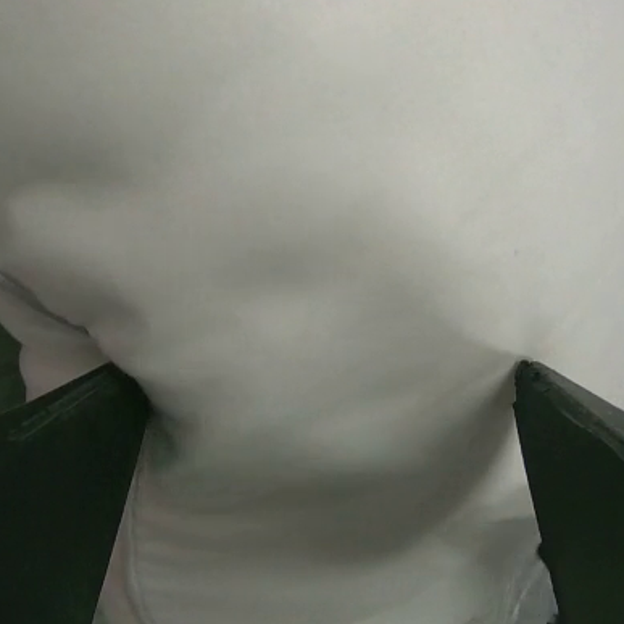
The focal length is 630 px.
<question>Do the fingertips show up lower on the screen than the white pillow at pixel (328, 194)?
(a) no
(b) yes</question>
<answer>b</answer>
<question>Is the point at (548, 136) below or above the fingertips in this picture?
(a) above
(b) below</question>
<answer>a</answer>
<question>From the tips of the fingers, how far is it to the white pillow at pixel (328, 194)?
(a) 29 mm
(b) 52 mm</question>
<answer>b</answer>
